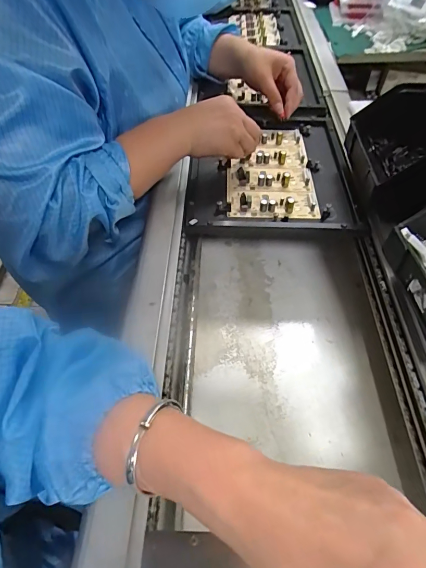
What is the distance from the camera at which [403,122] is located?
52.2 cm

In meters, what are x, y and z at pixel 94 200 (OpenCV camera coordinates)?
(-0.127, -0.089, 0.391)

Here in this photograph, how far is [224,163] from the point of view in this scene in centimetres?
55.8

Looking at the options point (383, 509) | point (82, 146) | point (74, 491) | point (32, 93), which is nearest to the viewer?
point (383, 509)

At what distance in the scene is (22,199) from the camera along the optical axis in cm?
36.4

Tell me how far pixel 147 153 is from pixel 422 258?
333 mm

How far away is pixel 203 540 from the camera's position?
0.874 ft

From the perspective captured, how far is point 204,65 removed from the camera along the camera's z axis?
2.361 ft

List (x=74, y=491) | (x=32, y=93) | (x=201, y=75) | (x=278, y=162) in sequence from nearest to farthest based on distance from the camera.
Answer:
(x=74, y=491), (x=32, y=93), (x=278, y=162), (x=201, y=75)

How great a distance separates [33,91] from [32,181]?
3.29 inches

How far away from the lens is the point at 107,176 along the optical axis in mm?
415

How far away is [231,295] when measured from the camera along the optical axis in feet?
1.792

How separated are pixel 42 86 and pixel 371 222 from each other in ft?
1.319

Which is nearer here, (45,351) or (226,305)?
(45,351)

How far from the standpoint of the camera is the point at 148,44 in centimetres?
46.8

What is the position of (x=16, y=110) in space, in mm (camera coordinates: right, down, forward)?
(-185, -164, 346)

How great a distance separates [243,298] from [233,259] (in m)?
0.079

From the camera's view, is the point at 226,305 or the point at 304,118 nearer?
the point at 226,305

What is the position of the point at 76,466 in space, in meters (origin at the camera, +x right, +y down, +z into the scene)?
(-0.095, 0.126, 0.253)

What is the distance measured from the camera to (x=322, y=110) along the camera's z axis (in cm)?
67.2

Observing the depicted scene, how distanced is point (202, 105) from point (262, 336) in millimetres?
313

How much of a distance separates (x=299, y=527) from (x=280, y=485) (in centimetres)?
2.2

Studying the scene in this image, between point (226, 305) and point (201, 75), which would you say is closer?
point (226, 305)
